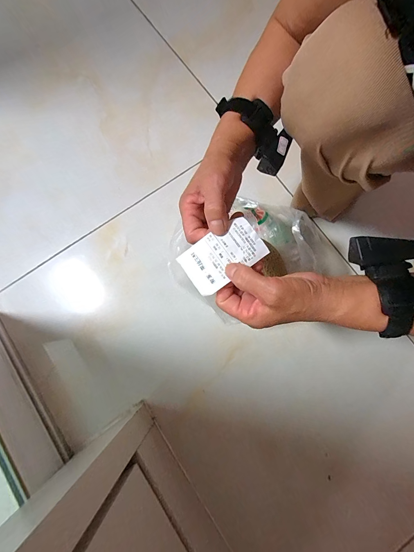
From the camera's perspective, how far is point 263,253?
0.936 feet

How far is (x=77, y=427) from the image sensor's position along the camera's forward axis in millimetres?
529

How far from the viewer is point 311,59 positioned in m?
0.198

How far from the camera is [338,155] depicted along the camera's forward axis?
0.245 m

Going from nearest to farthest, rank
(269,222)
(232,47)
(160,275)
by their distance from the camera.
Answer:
(269,222) < (160,275) < (232,47)

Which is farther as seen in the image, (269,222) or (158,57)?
(158,57)

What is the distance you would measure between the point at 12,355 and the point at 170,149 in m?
0.536

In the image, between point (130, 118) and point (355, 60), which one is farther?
point (130, 118)

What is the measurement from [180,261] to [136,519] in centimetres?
67.4

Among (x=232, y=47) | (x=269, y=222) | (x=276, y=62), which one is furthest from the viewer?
(x=232, y=47)

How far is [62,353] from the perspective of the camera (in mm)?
549

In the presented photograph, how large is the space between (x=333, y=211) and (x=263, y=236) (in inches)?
5.83

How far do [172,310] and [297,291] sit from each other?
1.106 ft

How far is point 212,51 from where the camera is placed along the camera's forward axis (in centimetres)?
64.4

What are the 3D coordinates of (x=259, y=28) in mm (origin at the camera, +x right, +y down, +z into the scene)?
(146, -684, 678)

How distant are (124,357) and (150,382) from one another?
2.72 inches

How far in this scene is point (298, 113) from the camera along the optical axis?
22.9cm

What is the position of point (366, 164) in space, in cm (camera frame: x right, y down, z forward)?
(15.4, -10.7, 24.1)

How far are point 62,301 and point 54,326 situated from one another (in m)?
0.050

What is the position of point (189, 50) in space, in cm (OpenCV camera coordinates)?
(-4.2, -54.4, 60.6)

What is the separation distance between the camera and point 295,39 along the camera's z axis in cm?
28.2

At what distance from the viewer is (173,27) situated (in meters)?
1.094

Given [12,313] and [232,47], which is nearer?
[12,313]
